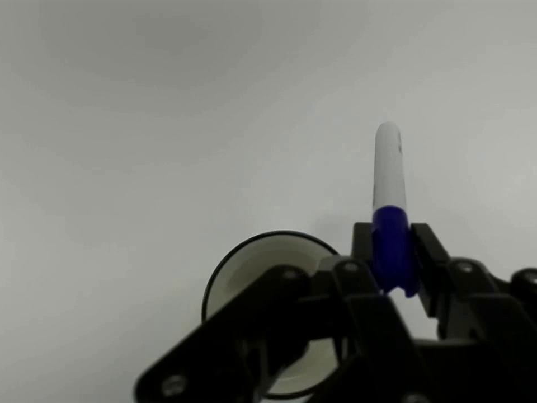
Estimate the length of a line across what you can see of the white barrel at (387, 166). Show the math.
Real size ~ 1.5 cm
Endpoints: (373, 166), (403, 166)
Apparent size = 403 - 373 = 30 px
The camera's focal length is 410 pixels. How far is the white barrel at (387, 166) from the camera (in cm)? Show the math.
Distance from the camera = focal length * real size / apparent size = 410 * 1.5 / 30 = 20.5 cm
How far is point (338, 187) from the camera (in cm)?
36.0
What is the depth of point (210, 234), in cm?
33.4
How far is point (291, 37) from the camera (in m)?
0.389
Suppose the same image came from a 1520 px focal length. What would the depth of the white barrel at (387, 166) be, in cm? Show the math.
Distance from the camera = focal length * real size / apparent size = 1520 * 1.5 / 30 = 76.0 cm
